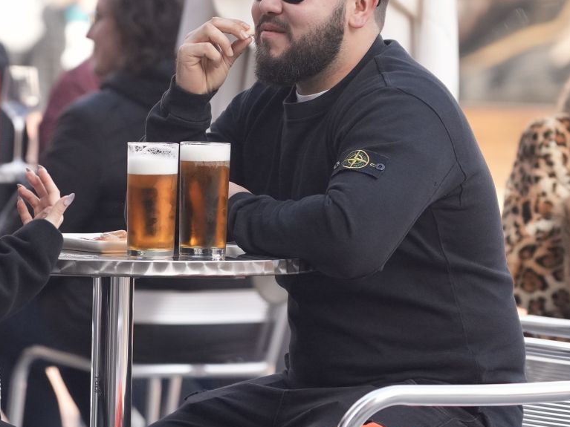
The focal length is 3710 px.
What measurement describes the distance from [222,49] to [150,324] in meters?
2.84

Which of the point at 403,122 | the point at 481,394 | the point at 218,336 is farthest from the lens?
the point at 218,336

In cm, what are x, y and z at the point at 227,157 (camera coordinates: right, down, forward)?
(-9, -9, 579)

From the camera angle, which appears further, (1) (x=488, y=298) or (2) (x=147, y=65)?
(2) (x=147, y=65)

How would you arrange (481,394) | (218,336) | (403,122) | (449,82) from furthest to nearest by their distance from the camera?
(218,336), (449,82), (403,122), (481,394)

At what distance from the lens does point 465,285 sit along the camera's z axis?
620 cm

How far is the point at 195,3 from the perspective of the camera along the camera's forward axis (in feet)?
27.8

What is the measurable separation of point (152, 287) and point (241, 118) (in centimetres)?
233

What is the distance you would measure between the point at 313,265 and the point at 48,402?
16.5 ft

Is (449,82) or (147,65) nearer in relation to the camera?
(449,82)

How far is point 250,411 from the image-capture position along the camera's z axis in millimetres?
6652

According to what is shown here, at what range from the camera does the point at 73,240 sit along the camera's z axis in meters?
6.14

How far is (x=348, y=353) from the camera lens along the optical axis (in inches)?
245

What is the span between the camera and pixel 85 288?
945 cm

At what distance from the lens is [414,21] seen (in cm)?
817

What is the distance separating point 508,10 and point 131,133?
25816mm

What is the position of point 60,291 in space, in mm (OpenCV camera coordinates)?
(-571, 198, 9419)

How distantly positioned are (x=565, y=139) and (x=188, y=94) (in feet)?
6.92

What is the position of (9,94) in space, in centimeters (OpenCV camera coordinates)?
(-88, -38, 1182)

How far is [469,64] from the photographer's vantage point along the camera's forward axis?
35.9 m

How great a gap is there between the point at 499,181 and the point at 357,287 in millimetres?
25075

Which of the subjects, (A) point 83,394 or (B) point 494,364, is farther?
(A) point 83,394

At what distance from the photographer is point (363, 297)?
244 inches
